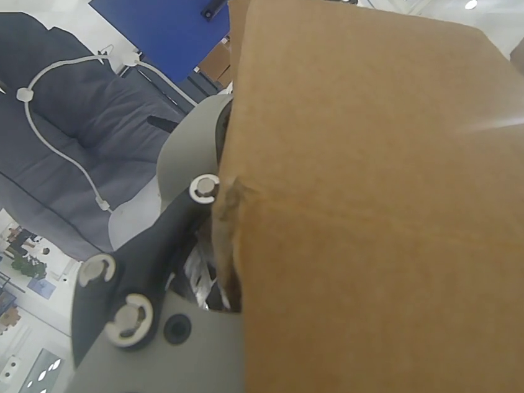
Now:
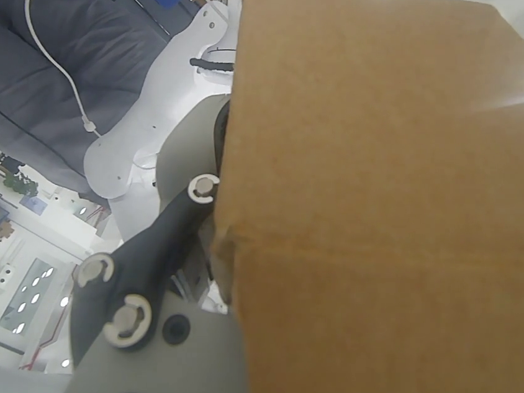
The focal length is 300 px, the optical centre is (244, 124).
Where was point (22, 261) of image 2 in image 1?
[28, 352]
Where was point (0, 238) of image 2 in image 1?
[7, 327]
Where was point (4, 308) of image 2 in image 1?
out of view
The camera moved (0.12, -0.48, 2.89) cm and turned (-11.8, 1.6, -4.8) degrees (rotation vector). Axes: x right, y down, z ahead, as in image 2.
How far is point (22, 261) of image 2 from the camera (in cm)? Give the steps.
Match in image 1: (28, 352)
Lens distortion: too large to triangulate
Estimated depth ≈ 485.7 cm
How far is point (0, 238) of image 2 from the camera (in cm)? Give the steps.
Match in image 1: (7, 327)
Lens distortion: too large to triangulate
Estimated depth ≈ 470.3 cm
